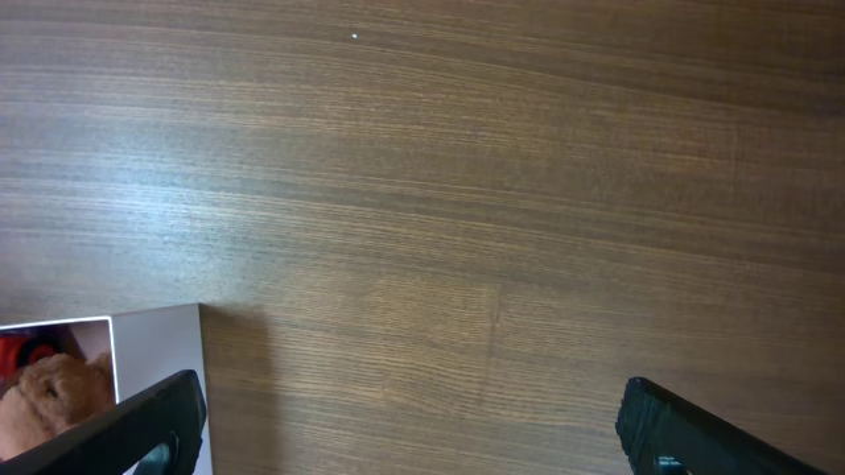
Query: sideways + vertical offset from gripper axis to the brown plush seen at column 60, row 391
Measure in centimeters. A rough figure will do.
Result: 20 centimeters to the left, 11 centimeters down.
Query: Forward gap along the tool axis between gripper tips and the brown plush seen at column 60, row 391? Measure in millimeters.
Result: Around 109 millimeters.
